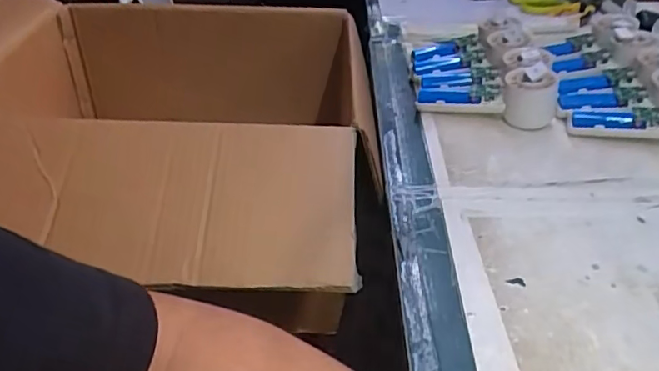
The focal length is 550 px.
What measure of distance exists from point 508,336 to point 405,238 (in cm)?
12.4

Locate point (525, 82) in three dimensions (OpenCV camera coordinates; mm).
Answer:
(211, -110, 589)

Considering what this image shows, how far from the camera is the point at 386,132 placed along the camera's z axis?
61.9 centimetres

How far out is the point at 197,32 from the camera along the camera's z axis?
76.7cm

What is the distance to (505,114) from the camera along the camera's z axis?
0.625 metres

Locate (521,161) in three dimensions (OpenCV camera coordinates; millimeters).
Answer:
(199, -25, 568)

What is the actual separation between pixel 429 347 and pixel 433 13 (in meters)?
0.775

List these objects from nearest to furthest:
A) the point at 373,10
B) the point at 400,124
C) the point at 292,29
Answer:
the point at 400,124, the point at 292,29, the point at 373,10

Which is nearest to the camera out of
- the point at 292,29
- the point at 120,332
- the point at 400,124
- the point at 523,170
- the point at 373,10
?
the point at 120,332

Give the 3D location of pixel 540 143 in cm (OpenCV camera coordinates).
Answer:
(23.1, -4.6, 60.1)

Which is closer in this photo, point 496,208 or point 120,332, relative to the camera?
point 120,332

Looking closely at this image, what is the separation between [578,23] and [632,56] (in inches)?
8.37

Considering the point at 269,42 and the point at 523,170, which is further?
the point at 269,42

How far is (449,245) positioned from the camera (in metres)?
0.477

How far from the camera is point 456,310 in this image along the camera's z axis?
0.415m

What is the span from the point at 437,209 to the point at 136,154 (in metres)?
0.277

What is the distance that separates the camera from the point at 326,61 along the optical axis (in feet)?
2.503

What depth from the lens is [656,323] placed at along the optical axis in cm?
40.3

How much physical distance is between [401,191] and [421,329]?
16.9 cm

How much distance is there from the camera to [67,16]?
750mm

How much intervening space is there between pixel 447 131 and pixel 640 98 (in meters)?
0.213

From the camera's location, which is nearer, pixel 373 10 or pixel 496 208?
pixel 496 208

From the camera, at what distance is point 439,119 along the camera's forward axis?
0.638 meters
